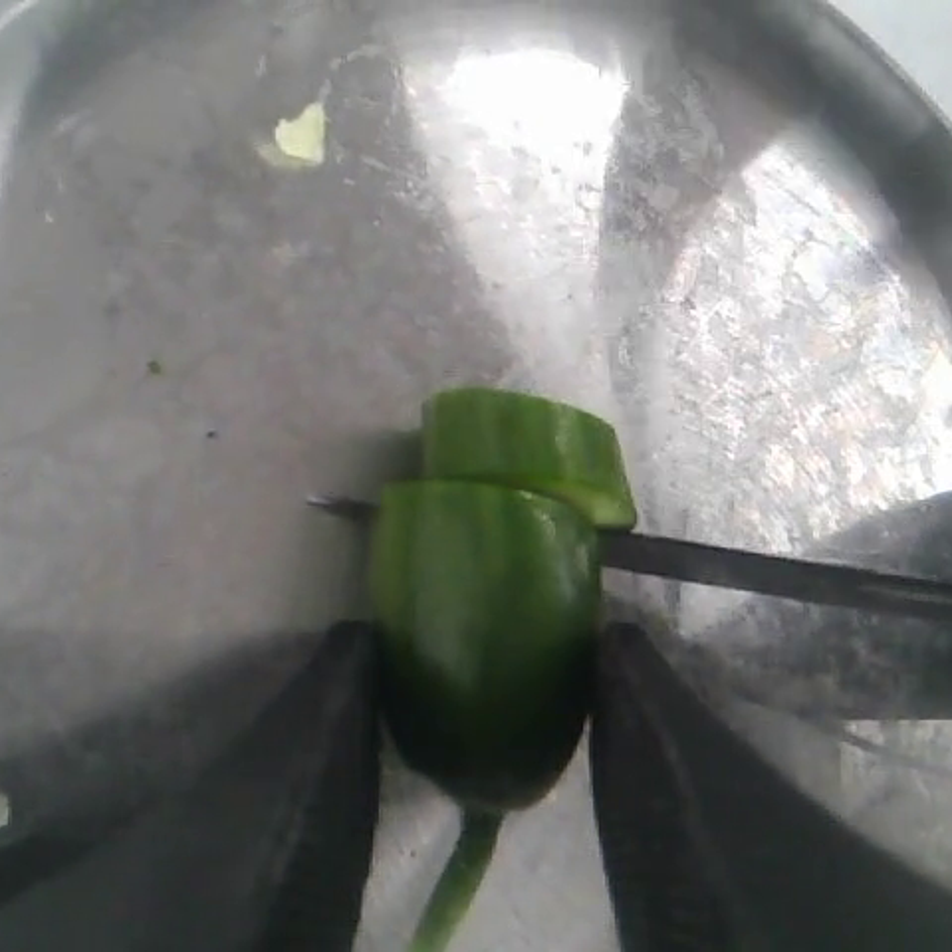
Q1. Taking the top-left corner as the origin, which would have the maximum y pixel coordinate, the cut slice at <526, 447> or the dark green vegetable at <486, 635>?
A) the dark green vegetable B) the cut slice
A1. A) the dark green vegetable

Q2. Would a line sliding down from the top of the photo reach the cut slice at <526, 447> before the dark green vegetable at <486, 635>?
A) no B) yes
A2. B) yes

